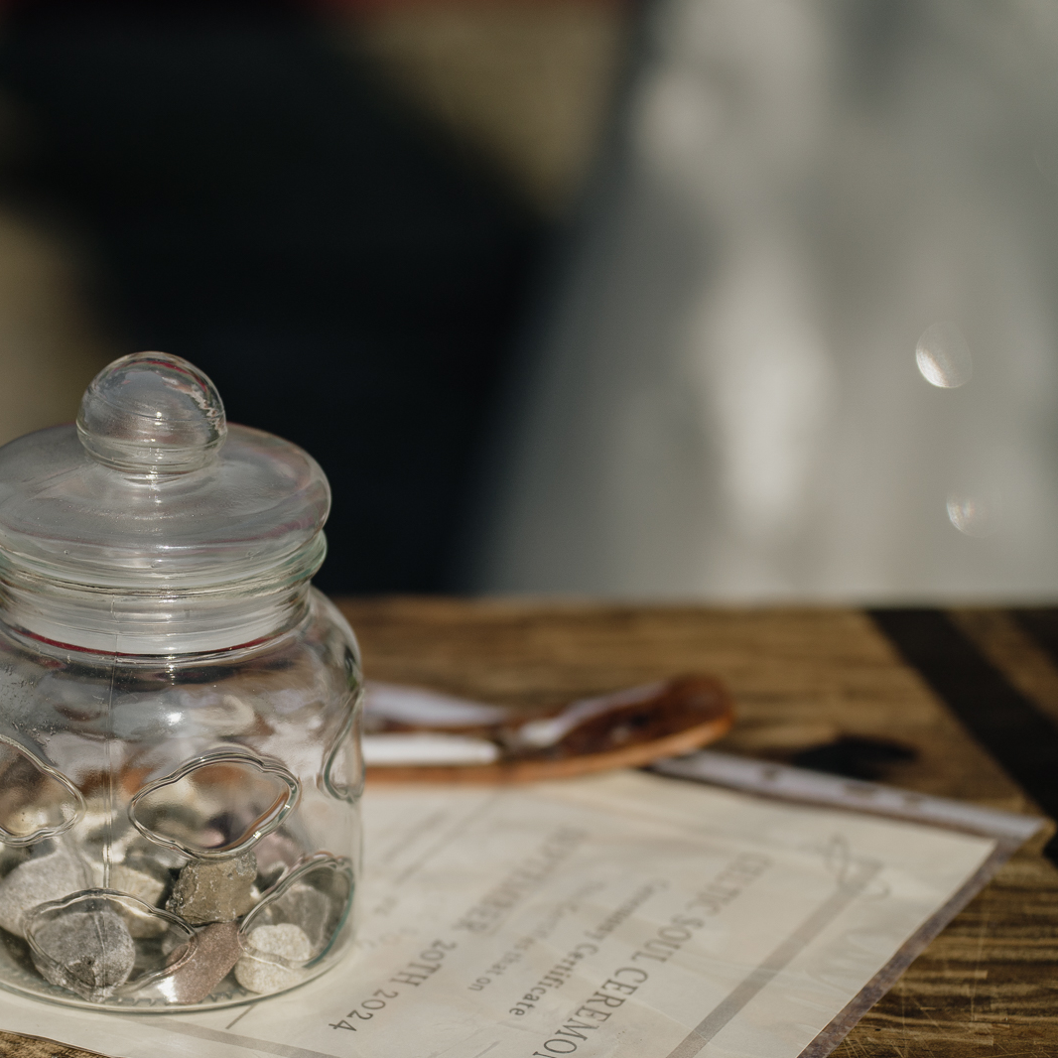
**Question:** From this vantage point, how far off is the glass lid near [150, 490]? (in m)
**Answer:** about 0.570 metres

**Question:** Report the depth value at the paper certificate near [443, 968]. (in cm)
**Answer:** about 60.3 centimetres

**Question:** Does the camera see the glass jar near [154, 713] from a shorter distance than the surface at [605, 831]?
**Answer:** yes

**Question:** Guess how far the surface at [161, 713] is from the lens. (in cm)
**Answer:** about 57.0 centimetres

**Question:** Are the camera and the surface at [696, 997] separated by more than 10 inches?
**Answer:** yes

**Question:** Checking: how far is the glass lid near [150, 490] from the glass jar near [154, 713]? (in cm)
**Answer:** about 5.0 centimetres

